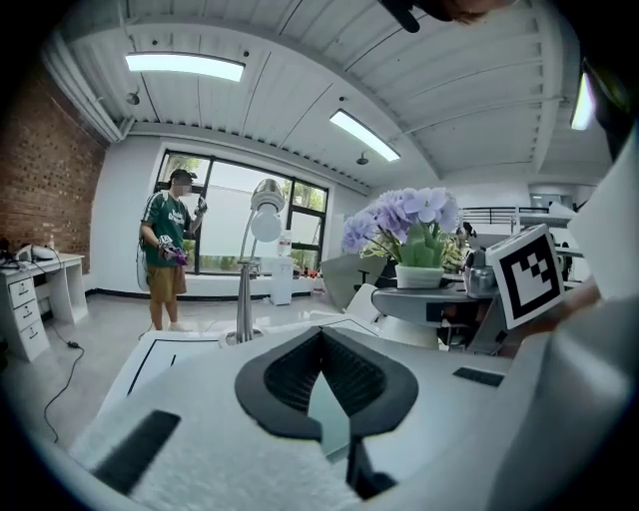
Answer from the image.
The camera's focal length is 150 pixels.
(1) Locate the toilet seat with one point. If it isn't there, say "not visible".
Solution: not visible
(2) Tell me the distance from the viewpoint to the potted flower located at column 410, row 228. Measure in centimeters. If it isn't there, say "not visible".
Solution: 14 centimeters
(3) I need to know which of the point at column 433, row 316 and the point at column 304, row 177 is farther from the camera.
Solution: the point at column 304, row 177
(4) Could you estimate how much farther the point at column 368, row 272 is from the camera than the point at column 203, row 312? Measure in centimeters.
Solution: 104 centimeters
